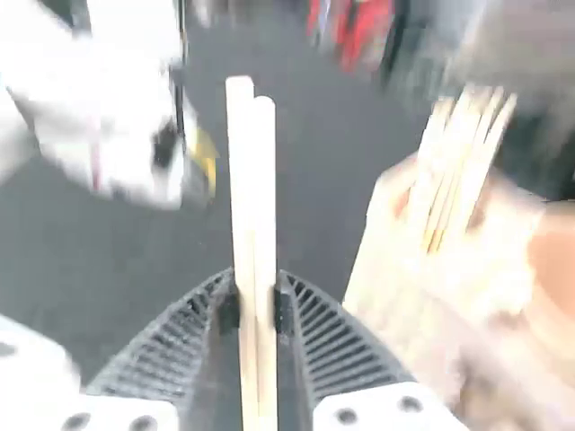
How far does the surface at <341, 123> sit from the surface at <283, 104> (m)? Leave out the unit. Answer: 0.076
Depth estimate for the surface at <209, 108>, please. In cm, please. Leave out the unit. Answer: 48.9
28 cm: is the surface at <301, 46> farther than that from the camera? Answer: Yes.
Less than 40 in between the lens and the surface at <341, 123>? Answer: Yes.
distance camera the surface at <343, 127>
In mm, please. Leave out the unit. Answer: 489
